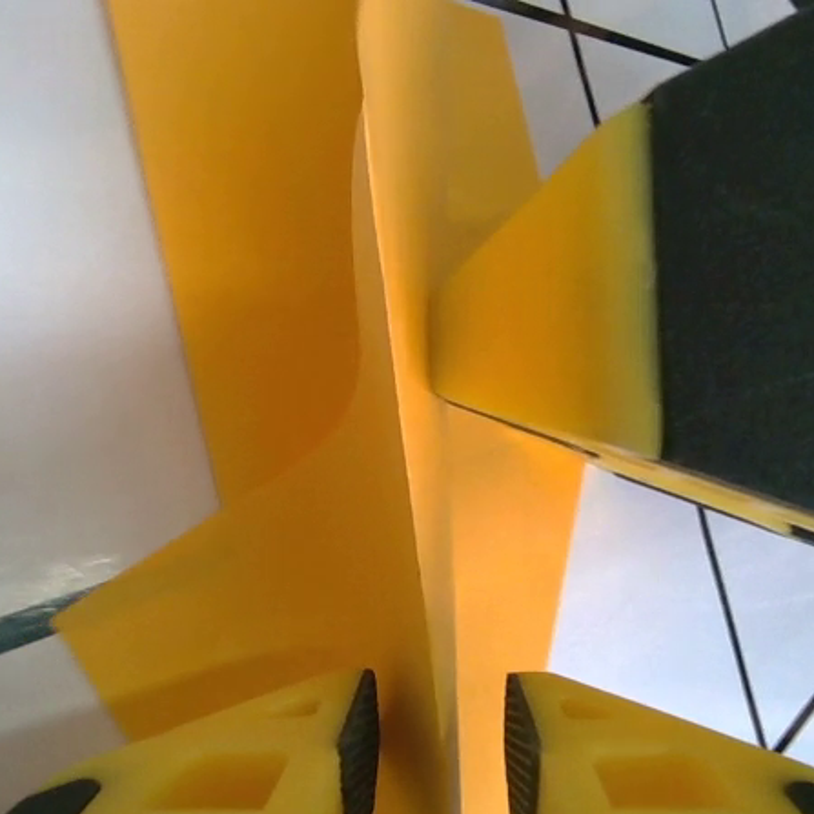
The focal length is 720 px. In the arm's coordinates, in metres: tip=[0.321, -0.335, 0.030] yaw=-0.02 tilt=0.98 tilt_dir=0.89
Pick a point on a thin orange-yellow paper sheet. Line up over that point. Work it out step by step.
Thin orange-yellow paper sheet: at (388, 532)
Going straight down, the gripper lands at: (432, 702)
Gap right in the picture: about 0.000 m
Gap up in the picture: about 0.023 m
Picture right, in the arm's axes = (cos(yaw), sin(yaw)) = (cos(-0.02), sin(-0.02)) = (1.000, -0.020)
Picture up, in the arm's axes = (-sin(yaw), cos(yaw)) = (0.020, 1.000)
Move = gap right * picture right + gap up * picture up = 0.000 * (1.000, -0.020) + 0.023 * (0.020, 1.000) = (0.000, 0.023) m
Goal = tip + move = (0.321, -0.335) + (0.000, 0.023) = (0.321, -0.312) m
Length of the move = sqrt(0.000^2 + 0.023^2) = 0.023 m
Lined up already (within 0.02 m)? 0.023 >= 0.02, so no
